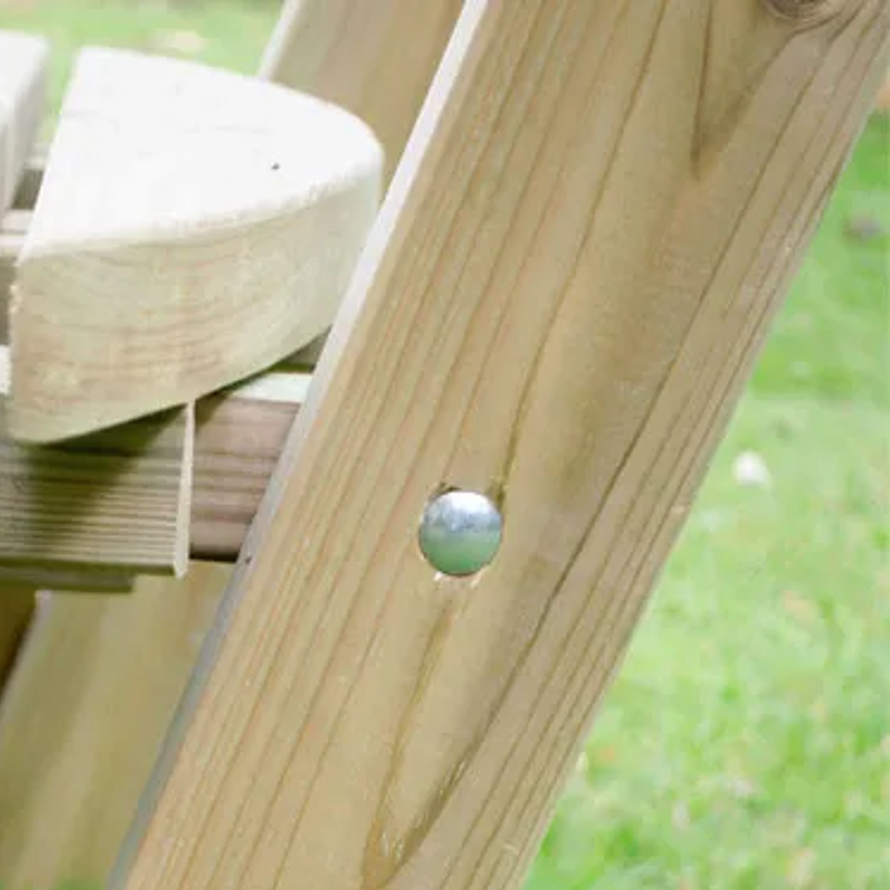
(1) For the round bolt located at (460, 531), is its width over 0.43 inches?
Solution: yes
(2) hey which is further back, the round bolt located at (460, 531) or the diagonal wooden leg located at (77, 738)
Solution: the diagonal wooden leg
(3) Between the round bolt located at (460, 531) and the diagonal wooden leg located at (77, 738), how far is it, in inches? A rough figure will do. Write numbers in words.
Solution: twenty-three inches
